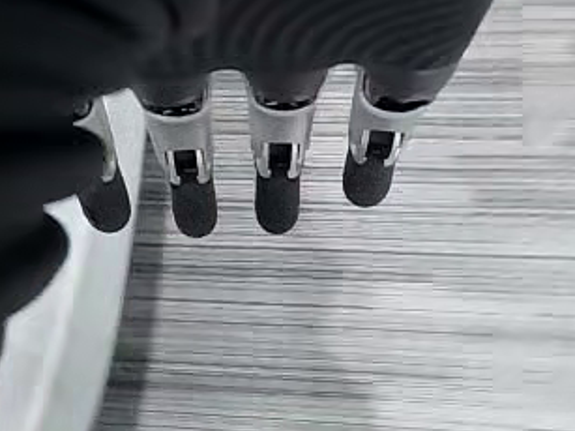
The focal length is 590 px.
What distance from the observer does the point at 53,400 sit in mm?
340

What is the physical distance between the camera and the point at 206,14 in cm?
6.4

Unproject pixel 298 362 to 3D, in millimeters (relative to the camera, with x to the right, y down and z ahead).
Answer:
(12, 158, 624)

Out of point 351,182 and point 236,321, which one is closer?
point 351,182

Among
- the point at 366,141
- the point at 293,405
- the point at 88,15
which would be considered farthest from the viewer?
the point at 293,405

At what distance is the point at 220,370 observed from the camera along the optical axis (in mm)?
624

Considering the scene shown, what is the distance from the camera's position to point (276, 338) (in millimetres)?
630

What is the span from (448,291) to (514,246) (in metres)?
0.085

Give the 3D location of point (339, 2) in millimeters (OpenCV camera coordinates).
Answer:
(6, -23, 69)

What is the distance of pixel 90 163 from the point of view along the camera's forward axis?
0.064 metres

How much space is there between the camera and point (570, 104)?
0.678 metres

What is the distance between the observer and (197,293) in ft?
2.108

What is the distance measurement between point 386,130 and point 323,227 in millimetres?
521

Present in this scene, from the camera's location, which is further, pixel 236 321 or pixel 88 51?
pixel 236 321

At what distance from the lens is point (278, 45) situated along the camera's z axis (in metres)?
0.076

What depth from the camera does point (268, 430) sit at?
0.610 m

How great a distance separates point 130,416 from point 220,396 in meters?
0.100

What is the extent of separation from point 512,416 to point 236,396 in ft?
0.936

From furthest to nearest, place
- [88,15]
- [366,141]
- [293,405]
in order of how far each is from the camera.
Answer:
1. [293,405]
2. [366,141]
3. [88,15]

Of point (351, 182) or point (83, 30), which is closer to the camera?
point (83, 30)

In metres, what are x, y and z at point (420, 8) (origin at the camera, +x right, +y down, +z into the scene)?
(0.015, -0.024, 0.071)

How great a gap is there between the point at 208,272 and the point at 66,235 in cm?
58.5
